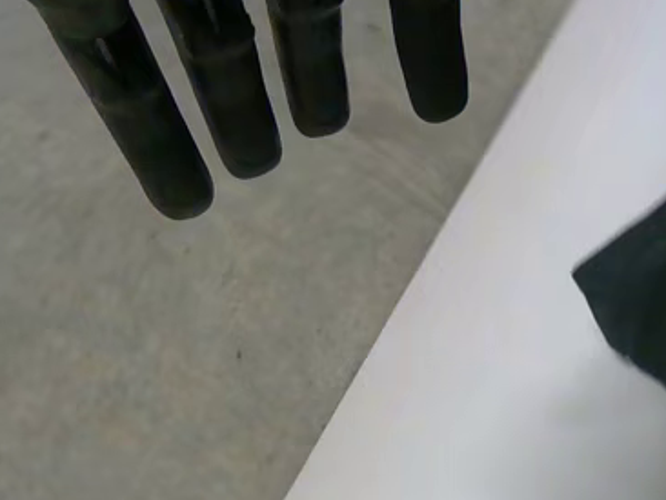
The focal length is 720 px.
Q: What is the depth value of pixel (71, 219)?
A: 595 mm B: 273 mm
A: A: 595 mm
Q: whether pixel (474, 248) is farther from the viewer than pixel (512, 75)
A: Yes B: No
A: B: No
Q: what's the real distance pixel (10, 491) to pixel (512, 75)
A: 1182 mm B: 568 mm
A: B: 568 mm
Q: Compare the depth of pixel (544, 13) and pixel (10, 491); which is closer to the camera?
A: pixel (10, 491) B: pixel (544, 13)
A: A: pixel (10, 491)
